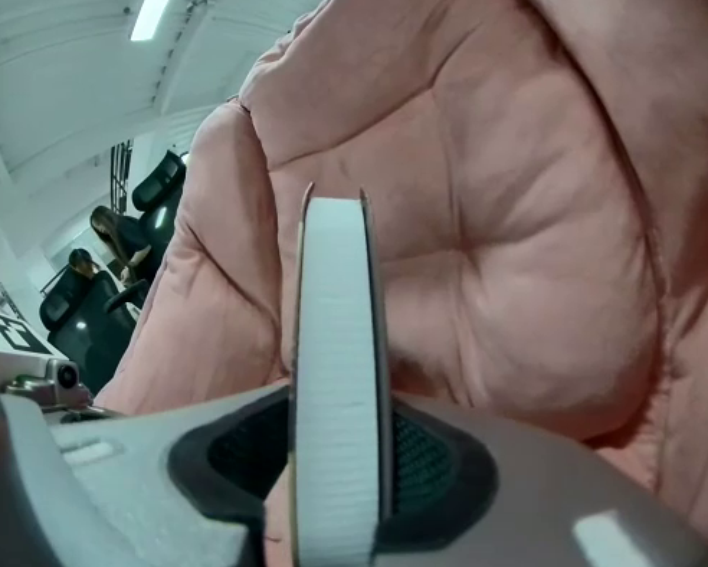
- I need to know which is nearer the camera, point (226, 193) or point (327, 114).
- Point (327, 114)
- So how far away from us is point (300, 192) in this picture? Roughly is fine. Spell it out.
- Twenty-five centimetres
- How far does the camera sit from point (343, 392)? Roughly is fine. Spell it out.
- Eight centimetres
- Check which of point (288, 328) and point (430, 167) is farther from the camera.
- Point (288, 328)
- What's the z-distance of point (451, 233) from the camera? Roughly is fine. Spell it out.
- Sixteen centimetres
